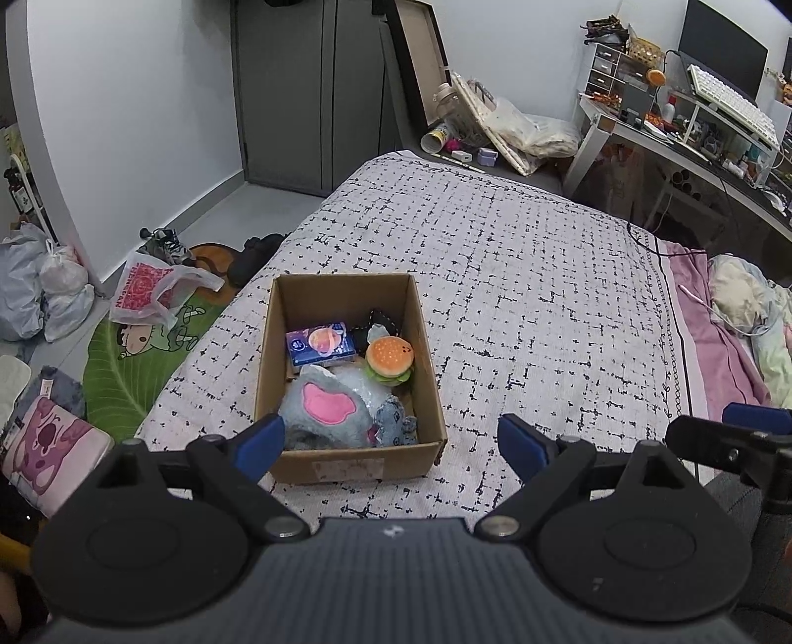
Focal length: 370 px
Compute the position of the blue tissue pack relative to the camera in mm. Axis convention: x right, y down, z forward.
(-72, 17, 412)

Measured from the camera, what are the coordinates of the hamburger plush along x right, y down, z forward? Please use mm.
(-3, 26, 377)

